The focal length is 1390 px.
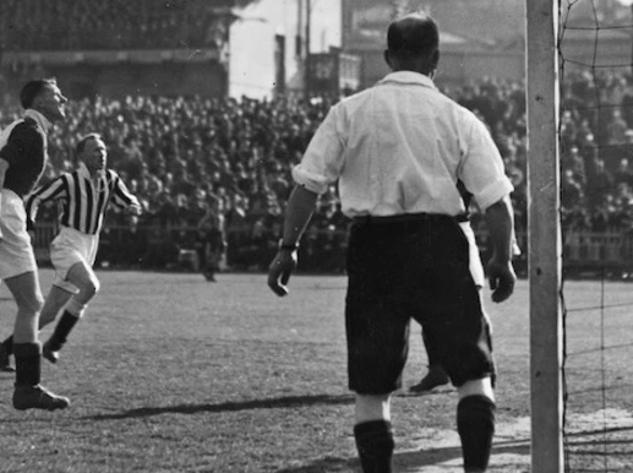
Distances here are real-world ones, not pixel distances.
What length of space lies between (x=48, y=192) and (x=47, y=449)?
401cm

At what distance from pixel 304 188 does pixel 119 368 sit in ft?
21.0

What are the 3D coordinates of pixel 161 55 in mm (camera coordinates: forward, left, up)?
(47271, 5242, 6095)

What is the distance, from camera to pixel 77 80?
1884 inches

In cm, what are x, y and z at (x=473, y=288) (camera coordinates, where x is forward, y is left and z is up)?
(498, -57, -19)

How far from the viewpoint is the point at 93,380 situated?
33.6ft

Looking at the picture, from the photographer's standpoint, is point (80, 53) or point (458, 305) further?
point (80, 53)

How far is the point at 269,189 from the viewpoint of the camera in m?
32.7

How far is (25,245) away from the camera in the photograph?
8.55 meters

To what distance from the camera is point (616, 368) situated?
457 inches

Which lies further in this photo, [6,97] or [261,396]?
[6,97]

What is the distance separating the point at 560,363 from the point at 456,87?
128ft

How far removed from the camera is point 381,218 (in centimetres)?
499

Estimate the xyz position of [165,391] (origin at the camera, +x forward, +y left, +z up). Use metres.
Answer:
(9.63, 1.04, -1.07)

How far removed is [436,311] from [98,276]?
76.7ft

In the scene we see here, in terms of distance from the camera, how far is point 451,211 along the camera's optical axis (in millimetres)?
4976

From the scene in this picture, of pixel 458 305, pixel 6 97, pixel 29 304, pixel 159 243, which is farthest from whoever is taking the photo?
pixel 6 97

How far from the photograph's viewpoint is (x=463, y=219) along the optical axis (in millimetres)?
5285

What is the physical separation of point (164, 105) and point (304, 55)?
15.5 metres

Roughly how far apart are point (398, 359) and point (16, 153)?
4.14 meters

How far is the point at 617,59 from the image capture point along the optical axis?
5358 cm

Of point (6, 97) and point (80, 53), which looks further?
point (80, 53)

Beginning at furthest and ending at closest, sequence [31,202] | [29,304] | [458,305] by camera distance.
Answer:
[31,202], [29,304], [458,305]
